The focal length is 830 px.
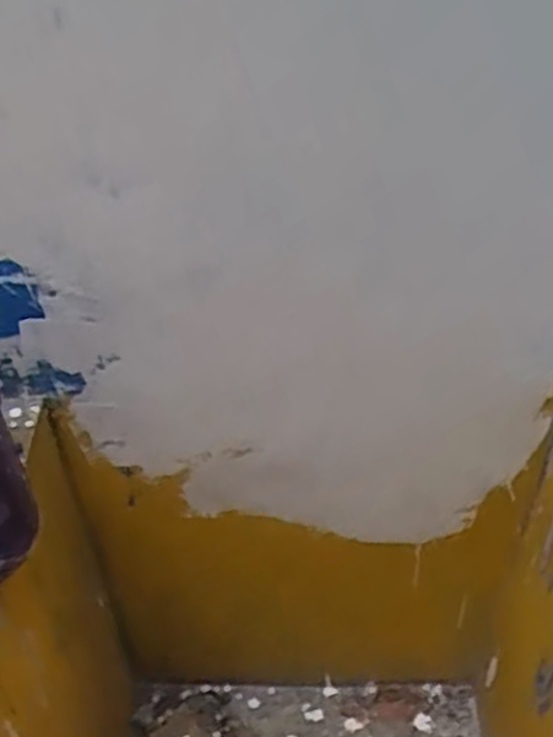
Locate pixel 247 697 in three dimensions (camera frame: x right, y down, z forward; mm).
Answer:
(-51, 595, 1442)

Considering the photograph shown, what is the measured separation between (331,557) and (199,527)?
0.202 meters

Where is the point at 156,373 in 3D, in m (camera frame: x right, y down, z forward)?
(-0.141, 0.008, 0.978)

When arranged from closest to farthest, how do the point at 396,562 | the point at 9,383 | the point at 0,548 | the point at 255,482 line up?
the point at 0,548
the point at 9,383
the point at 255,482
the point at 396,562

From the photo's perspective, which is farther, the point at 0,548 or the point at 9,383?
the point at 9,383

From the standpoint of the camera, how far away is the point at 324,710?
1.422m

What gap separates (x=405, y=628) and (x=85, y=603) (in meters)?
0.520

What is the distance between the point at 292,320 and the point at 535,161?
28.3cm

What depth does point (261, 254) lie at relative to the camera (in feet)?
2.941

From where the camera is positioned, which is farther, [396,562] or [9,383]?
[396,562]

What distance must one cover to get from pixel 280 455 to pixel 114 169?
423 millimetres

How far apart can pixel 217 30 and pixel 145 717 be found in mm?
1123

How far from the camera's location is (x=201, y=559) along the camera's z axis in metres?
1.189

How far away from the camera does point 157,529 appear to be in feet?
3.766

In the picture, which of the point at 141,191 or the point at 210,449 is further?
the point at 210,449

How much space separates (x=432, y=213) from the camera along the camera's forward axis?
0.902 metres

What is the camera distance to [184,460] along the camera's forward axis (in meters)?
1.073

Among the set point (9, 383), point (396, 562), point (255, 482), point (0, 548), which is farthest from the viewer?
point (396, 562)

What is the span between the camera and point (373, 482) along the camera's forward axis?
1.086 m

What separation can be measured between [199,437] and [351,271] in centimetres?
28.5

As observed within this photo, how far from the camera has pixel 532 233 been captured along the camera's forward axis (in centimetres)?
90.9

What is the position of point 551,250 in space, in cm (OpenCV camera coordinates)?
(28.2, -11.6, 91.7)

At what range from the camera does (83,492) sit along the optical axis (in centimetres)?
111.3
